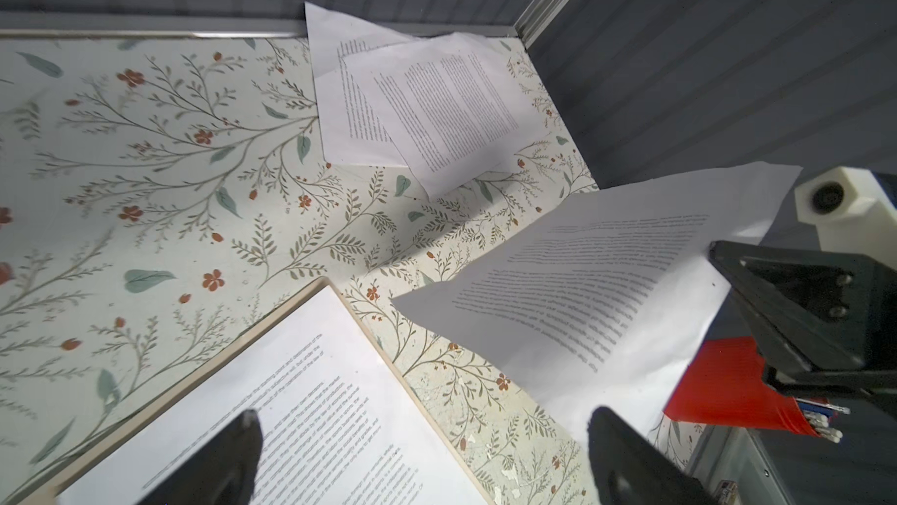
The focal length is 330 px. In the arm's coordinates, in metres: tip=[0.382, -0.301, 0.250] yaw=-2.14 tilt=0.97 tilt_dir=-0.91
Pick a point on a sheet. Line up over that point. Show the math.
Sheet: pixel (589, 304)
Going straight down, the gripper lands at: (302, 410)
Error right in the picture ≈ 0.133 m
Error up in the picture ≈ 0.055 m
Picture right, in the arm's axes = (cos(yaw), sin(yaw)) = (cos(-2.14), sin(-2.14)) = (-0.539, -0.842)
Picture up, in the arm's axes = (-sin(yaw), cos(yaw)) = (0.842, -0.539)
Move = error right × picture right + error up × picture up = 0.133 × (-0.539, -0.842) + 0.055 × (0.842, -0.539) = (-0.025, -0.142) m
Goal = tip + move = (0.382, -0.301) + (-0.025, -0.142) = (0.357, -0.443) m
Distance to move = √((-0.025)² + (-0.142)²) = 0.144 m
Lined up to begin with (within 0.02 m)? 0.144 ≥ 0.02, so no
